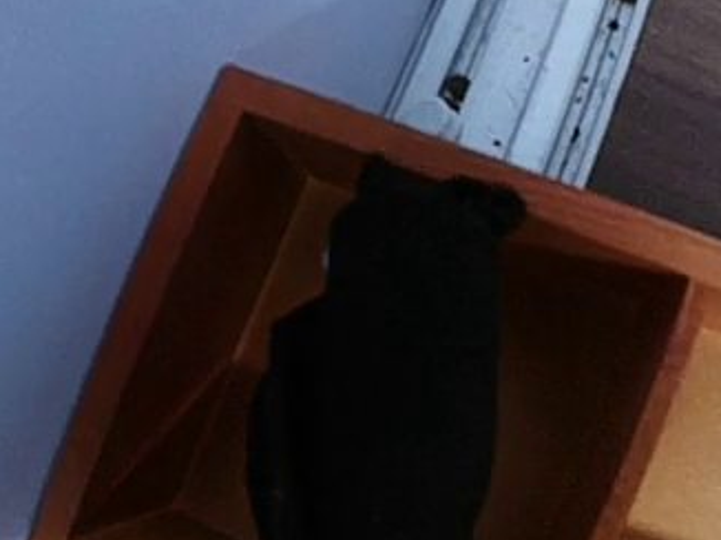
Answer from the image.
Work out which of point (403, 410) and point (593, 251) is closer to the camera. Point (403, 410)
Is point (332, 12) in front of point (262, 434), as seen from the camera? No
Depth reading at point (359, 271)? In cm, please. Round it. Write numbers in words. Nine centimetres
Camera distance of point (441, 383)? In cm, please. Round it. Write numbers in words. Nine centimetres
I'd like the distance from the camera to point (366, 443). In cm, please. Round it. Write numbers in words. Eight centimetres
